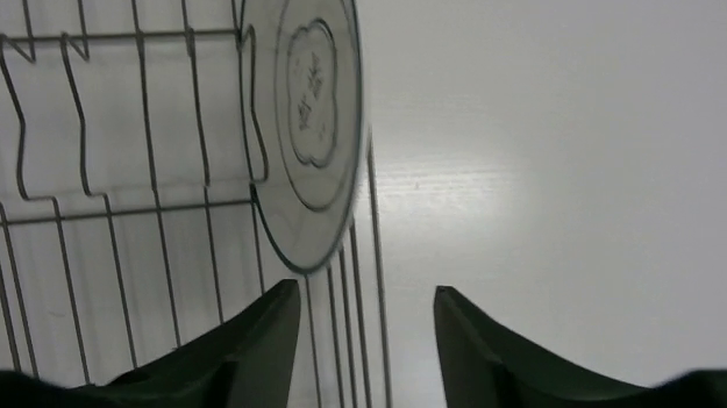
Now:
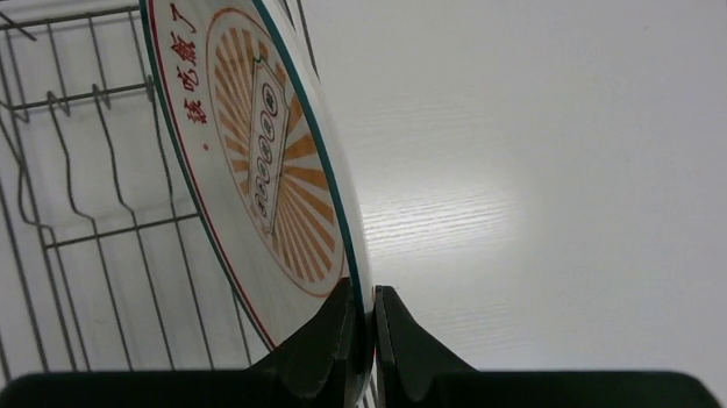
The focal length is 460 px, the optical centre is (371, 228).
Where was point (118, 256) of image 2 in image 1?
[82, 243]
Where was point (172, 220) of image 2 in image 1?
[154, 210]
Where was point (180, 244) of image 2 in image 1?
[161, 236]
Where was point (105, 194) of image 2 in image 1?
[73, 168]
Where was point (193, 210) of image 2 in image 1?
[183, 201]
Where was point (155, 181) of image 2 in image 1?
[136, 160]
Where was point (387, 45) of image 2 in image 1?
[439, 31]
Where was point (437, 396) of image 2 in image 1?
on the gripper
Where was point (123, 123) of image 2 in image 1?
[104, 83]
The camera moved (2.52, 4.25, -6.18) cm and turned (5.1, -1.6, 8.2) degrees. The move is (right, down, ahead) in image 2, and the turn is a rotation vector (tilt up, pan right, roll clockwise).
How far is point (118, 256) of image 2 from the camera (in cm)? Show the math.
In image 1: (82, 243)
Lens distortion: small
With the camera's turn undone = (82, 243) rotated by (-5.1, 1.6, -8.2) degrees = (105, 324)
Disparity in y = 324 - 256 = 68 px
Pixels from centre = 324 - 228 = 96 px
Depth = (focal length * move down - pixels from centre * move ahead) / disparity = (460 * 4.25 - 96 * (-6.18)) / 68 = (1955 - (-593.28)) / 68 = 2548.28 / 68 = 37.5 cm
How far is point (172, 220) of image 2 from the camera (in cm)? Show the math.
In image 1: (154, 210)
Lens distortion: small
With the camera's turn undone = (154, 210) rotated by (-5.1, 1.6, -8.2) degrees = (171, 281)
Disparity in y = 281 - 220 = 61 px
Pixels from centre = 281 - 228 = 53 px
Depth = (focal length * move down - pixels from centre * move ahead) / disparity = (460 * 4.25 - 53 * (-6.18)) / 61 = (1955 - (-327.54)) / 61 = 2282.54 / 61 = 37.4 cm
